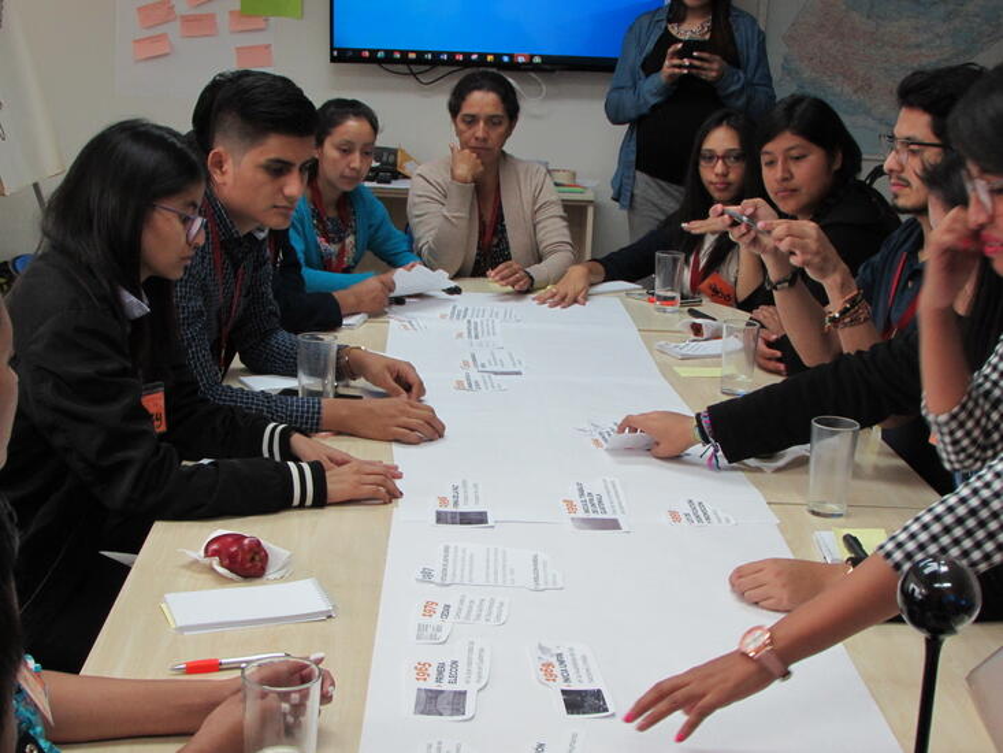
[request] What's the camera depth reading for the clear glass of water @ [831, 464]? Write numbers in words.
[reply] two hundred twenty-seven centimetres
[request] What's the camera depth reading for the white paper on table @ [490, 567]? Write numbers in words.
[reply] two hundred six centimetres
[request] What's the camera depth reading for the red apple @ [240, 553]? Write numbers in words.
[reply] two hundred one centimetres
[request] What's the camera depth reading for the notebook @ [248, 607]? Write numbers in words.
[reply] one hundred ninety-four centimetres
[request] What's the camera depth reading for the pen @ [220, 663]? Write numbers in words.
[reply] one hundred eighty-three centimetres
[request] What's the camera depth reading for the lanyard @ [322, 227]? Write numbers in words.
[reply] three hundred ninety-three centimetres
[request] Is the surface at [827, 141] or is the surface at [97, 546] the farther one from the camera?
[reply] the surface at [827, 141]
